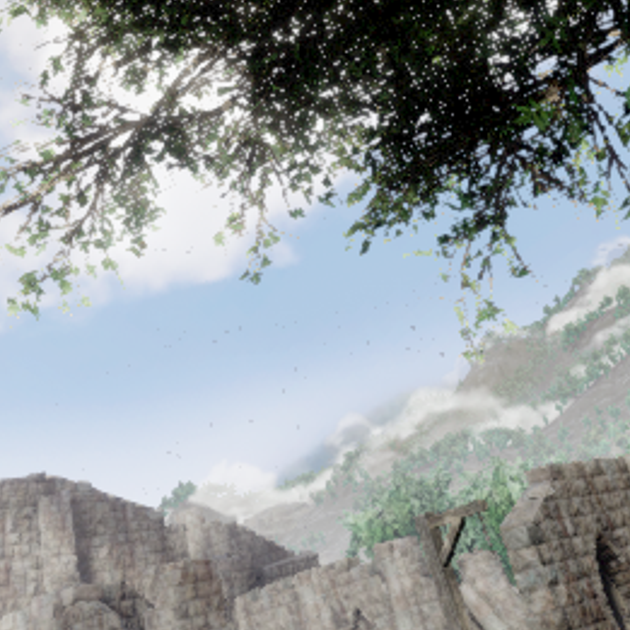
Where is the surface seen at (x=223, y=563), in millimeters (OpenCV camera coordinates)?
(-4590, 11400, 38117)

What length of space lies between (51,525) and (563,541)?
20741 millimetres

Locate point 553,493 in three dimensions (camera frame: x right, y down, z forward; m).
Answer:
(6.14, 4.50, 21.84)

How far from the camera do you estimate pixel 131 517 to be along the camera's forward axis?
1405 inches

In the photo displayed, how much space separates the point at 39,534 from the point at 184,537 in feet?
55.6

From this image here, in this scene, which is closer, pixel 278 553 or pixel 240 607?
pixel 240 607

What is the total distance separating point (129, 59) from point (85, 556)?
32161 mm

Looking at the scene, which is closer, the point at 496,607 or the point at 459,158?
the point at 459,158

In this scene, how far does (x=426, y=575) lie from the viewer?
31.6 meters

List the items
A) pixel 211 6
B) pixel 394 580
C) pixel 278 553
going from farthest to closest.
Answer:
pixel 278 553 > pixel 394 580 > pixel 211 6

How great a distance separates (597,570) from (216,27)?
2058cm

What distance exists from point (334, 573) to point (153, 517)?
8641mm

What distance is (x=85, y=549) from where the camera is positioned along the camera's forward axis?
33504 mm

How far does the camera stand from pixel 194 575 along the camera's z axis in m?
18.3

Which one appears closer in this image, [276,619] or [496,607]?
[496,607]

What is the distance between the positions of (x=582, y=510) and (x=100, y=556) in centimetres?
2058

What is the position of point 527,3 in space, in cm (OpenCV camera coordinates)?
(109, -164, 395)

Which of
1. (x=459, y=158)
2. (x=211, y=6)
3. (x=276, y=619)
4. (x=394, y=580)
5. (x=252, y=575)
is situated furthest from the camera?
(x=252, y=575)

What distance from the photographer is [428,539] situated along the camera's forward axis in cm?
1490

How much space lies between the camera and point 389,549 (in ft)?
104

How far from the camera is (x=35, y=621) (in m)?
21.8

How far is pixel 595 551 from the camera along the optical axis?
2182 centimetres

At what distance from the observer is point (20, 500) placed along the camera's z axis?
32.3 metres
